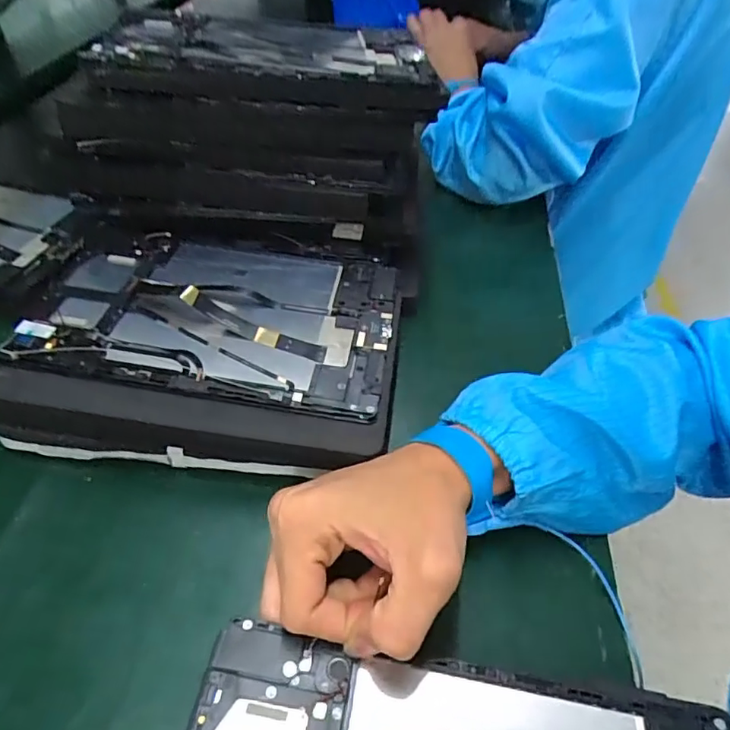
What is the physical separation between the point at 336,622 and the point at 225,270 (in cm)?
26.7

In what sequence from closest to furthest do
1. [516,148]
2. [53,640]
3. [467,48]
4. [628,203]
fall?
[53,640] → [516,148] → [628,203] → [467,48]

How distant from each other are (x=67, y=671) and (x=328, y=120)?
0.367 m

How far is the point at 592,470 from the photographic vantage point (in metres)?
0.308

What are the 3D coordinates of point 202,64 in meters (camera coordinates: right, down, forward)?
(-0.108, -0.200, 0.358)

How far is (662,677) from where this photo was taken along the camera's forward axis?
975 millimetres

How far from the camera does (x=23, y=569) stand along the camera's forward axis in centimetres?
29.5

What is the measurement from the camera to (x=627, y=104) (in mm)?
519

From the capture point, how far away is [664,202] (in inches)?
28.07

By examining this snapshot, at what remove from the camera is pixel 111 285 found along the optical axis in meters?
0.379

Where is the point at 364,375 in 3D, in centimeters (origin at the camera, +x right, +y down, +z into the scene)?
(0.0, 0.7, 33.9)

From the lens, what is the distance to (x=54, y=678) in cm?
25.9

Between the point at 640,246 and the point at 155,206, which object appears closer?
the point at 155,206

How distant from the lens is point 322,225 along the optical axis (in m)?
0.421

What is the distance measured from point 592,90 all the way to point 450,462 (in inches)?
16.12

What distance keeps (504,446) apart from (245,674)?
0.170 metres

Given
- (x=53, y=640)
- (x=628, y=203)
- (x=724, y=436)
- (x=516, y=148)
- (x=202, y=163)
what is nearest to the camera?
(x=53, y=640)

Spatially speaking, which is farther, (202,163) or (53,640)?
(202,163)

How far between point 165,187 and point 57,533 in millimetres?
254

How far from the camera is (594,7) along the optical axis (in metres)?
0.498

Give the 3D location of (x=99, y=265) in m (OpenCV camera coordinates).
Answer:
(-0.197, -0.074, 0.397)

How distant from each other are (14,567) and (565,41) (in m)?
0.602
